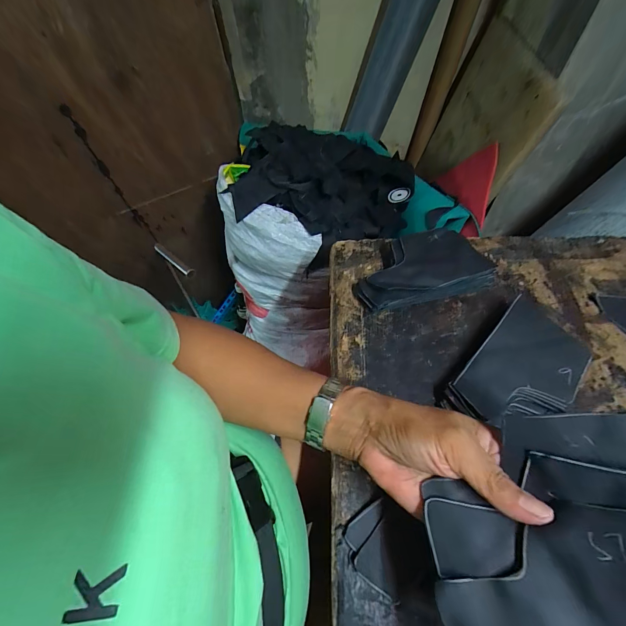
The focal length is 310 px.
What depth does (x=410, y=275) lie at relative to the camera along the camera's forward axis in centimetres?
34.1

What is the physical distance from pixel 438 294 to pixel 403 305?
40 millimetres

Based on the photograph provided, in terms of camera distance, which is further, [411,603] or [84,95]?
[84,95]

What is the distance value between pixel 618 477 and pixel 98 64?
867mm

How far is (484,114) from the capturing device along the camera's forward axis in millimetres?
566

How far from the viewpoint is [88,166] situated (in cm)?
68.4

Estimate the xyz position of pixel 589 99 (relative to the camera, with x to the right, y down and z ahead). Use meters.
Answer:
(0.380, -0.293, 0.430)

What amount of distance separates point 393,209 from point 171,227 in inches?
25.17

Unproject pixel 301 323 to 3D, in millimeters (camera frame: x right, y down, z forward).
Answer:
(-28, 25, 750)

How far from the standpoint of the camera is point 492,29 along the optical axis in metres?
0.555

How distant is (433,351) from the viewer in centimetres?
32.3

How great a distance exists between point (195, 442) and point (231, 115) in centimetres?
83.3

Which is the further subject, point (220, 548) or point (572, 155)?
point (572, 155)

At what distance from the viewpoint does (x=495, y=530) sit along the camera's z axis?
18.1cm

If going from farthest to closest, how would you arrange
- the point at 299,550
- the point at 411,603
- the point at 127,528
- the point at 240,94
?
the point at 240,94
the point at 299,550
the point at 411,603
the point at 127,528

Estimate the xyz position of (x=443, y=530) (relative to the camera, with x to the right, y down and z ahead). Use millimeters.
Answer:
(79, 132, 190)

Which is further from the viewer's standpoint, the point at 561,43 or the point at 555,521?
the point at 561,43

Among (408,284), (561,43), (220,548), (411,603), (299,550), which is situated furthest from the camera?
(561,43)

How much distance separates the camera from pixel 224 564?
0.500 feet

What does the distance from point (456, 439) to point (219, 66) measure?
0.818 m

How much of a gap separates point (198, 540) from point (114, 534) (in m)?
0.037

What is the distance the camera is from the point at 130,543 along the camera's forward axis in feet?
0.389

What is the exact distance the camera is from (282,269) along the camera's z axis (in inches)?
22.88
